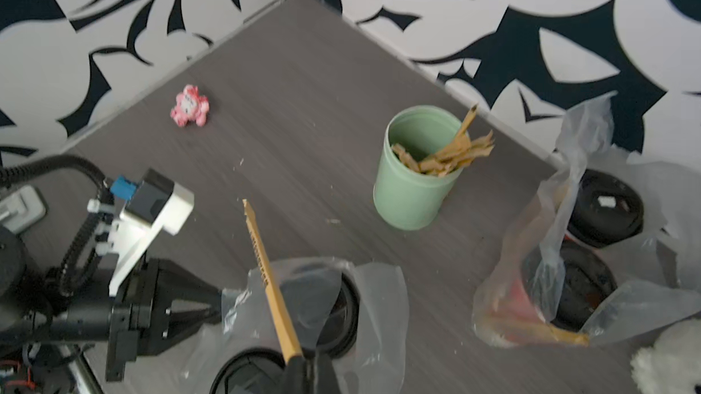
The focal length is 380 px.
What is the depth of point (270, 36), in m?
0.832
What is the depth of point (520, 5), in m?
0.576
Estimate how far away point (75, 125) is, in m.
0.753
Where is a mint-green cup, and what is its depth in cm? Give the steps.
Pixel: (408, 195)
Edge pixels: (407, 230), (432, 106)
Size in the image = sqrt((432 - 407)**2 + (230 - 106)**2) = 126 px
Actual size ~ 17.5 cm
Depth = focal length * actual size / size in the image = 380 * 17.5 / 126 = 52.8 cm
